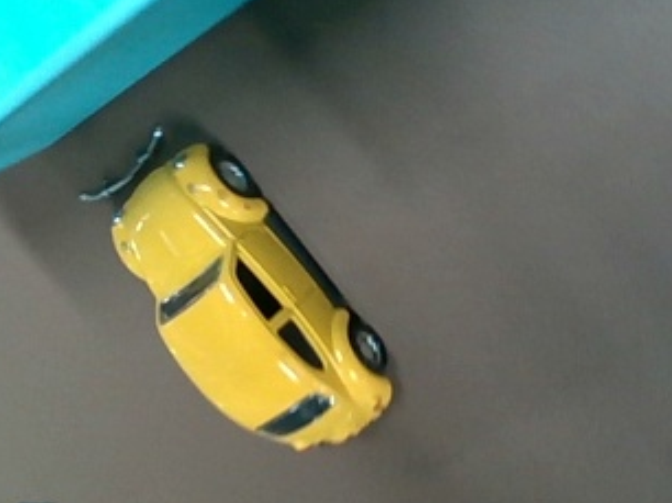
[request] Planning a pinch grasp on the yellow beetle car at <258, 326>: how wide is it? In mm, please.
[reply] 52
